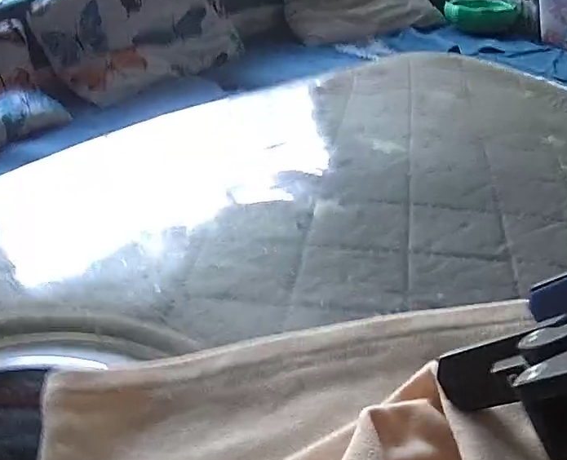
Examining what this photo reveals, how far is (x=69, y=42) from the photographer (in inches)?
66.44

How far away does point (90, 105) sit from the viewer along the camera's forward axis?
1649 mm

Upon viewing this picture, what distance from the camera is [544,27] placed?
6.212 ft

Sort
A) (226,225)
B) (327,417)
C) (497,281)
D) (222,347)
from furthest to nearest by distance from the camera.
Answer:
(226,225) > (497,281) > (222,347) > (327,417)

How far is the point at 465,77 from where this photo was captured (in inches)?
22.55

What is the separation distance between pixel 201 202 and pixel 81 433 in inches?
7.35

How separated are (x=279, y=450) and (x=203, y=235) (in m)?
0.16

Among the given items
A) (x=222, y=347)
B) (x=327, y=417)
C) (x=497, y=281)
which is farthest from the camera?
(x=497, y=281)

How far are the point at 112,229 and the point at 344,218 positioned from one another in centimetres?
13.5

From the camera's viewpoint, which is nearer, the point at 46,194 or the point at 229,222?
the point at 229,222

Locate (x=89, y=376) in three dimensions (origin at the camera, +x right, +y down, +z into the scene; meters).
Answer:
(-0.079, 0.057, 0.231)

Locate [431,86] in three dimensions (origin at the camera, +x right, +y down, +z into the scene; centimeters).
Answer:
(13.6, -13.8, 54.6)

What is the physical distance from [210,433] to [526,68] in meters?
1.69

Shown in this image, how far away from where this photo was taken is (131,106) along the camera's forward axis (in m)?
1.60

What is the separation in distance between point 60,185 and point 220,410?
10.32 inches

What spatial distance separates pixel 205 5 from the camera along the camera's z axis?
6.151ft

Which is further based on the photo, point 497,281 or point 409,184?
point 409,184

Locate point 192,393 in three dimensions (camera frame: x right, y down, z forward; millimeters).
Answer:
(-35, 62, 225)

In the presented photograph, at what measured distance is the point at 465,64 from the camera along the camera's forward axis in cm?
61.6

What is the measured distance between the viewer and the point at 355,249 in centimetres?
31.0

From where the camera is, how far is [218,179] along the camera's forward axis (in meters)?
0.40

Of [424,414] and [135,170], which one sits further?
[135,170]

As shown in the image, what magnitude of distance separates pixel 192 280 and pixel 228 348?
6.4 cm
